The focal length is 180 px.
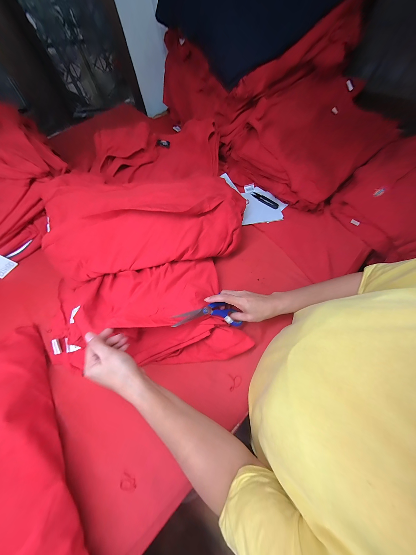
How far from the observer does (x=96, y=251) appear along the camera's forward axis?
0.412 m

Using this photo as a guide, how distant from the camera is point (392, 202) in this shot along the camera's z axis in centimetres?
48.3

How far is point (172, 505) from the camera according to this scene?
307 mm

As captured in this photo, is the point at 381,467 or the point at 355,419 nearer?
the point at 381,467

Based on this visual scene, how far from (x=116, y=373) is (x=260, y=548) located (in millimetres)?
240

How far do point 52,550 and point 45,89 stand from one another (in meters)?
1.475

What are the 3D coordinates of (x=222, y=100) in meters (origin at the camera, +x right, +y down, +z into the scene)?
(0.045, -0.536, 0.537)

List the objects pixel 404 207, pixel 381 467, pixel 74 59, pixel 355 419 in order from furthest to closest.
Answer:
pixel 74 59 > pixel 404 207 > pixel 355 419 > pixel 381 467

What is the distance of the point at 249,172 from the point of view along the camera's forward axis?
59.5 centimetres

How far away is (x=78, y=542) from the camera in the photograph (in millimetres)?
270

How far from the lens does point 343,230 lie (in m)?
0.521

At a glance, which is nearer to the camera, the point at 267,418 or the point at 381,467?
the point at 381,467

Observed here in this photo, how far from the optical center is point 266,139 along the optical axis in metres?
0.565

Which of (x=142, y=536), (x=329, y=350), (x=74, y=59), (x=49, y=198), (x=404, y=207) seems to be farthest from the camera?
(x=74, y=59)

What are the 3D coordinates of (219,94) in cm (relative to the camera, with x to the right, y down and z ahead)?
(3.5, -55.3, 53.7)

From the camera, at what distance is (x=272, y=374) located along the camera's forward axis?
27.4 cm

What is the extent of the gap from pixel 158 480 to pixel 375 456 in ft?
1.244

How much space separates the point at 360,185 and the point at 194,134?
1.706 ft

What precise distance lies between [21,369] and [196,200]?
0.505 m

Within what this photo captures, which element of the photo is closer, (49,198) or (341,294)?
(341,294)

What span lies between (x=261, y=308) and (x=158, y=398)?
241 millimetres

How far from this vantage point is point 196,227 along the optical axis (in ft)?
1.379

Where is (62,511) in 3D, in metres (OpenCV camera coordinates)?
(-0.228, 0.366, 0.277)
